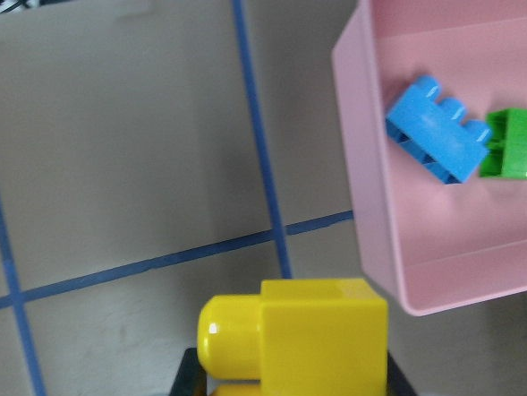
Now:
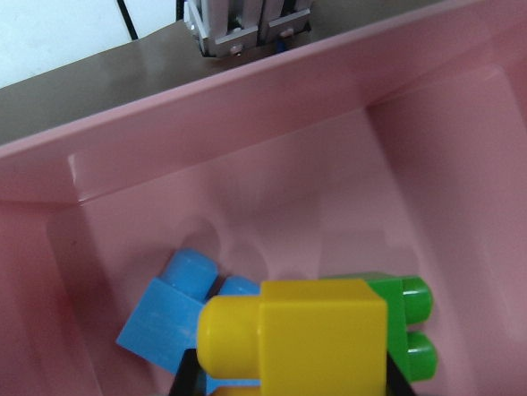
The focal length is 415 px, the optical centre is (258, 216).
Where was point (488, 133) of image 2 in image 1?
out of view
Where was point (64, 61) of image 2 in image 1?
out of view
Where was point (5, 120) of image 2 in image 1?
out of view
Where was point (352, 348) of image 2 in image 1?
moved
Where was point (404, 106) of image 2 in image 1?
out of view
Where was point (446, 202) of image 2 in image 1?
out of view
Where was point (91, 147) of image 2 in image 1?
out of view
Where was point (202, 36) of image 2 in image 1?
out of view
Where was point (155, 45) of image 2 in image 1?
out of view
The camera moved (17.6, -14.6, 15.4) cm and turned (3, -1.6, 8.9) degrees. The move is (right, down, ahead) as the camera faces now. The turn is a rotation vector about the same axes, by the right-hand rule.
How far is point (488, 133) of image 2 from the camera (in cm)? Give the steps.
Same point in image 1: out of view, so can't triangulate
Estimated depth: about 26.6 cm
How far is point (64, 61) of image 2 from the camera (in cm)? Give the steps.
Same point in image 1: out of view, so can't triangulate
Estimated depth: about 31.6 cm
